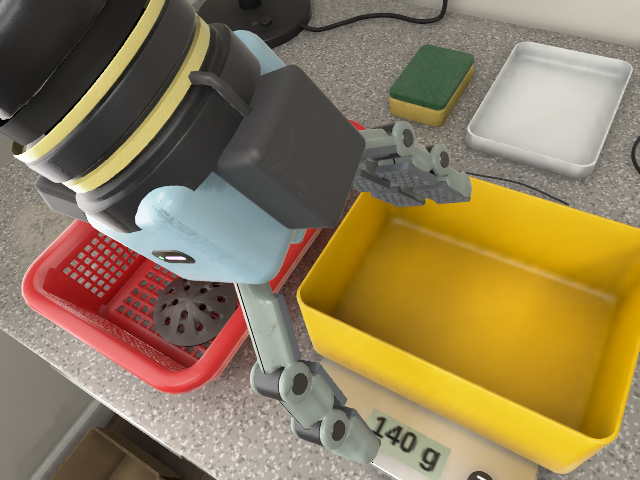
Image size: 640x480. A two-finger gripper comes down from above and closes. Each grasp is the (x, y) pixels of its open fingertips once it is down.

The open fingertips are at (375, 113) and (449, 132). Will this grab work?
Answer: No

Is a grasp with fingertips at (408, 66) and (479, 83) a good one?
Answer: Yes

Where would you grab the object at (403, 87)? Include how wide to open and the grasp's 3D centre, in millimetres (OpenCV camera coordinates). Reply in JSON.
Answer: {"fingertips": [[388, 94], [452, 122]], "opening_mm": 86, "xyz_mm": [111, -147, 566]}

